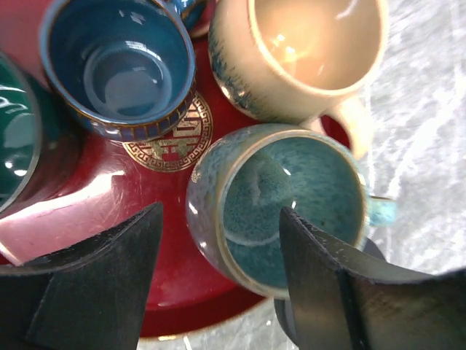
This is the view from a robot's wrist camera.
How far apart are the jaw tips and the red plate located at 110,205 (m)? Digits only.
0.099
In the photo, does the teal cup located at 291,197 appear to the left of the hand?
no
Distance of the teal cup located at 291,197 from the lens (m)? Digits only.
0.225
